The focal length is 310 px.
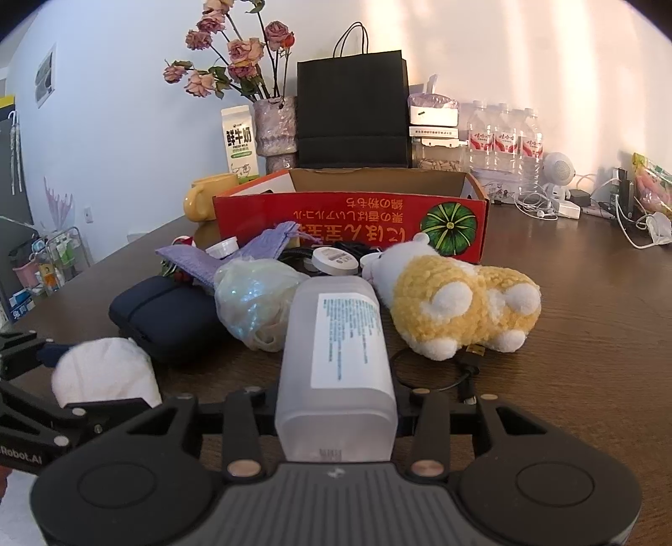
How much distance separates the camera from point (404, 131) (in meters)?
0.577

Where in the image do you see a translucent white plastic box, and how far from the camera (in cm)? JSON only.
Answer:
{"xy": [336, 357], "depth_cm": 9.8}

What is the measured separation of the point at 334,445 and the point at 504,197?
2.109 feet

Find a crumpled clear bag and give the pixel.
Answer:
(252, 303)

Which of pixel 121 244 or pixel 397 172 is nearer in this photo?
pixel 397 172

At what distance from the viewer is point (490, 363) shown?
18.8cm

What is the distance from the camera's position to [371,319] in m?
0.119

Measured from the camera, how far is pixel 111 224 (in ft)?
3.974

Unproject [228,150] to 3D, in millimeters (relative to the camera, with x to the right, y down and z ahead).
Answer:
(-262, -366, 656)

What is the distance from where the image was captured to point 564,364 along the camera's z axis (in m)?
0.176

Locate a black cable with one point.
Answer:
[462,374]

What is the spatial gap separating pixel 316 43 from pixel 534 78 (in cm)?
55.9

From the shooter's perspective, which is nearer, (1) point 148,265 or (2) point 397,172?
(1) point 148,265

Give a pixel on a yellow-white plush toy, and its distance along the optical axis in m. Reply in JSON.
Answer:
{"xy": [453, 303], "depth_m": 0.165}

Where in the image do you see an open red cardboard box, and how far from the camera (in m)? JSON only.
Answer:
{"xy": [348, 223], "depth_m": 0.332}

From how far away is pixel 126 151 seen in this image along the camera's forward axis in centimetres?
96.7

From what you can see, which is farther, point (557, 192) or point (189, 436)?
point (557, 192)

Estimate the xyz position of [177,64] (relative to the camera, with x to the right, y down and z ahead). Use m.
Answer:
(-0.419, -0.626, 0.557)

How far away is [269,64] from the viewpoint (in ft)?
2.007

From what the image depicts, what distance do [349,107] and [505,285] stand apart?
599mm

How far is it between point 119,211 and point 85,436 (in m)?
1.456

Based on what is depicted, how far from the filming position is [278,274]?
19.9 cm
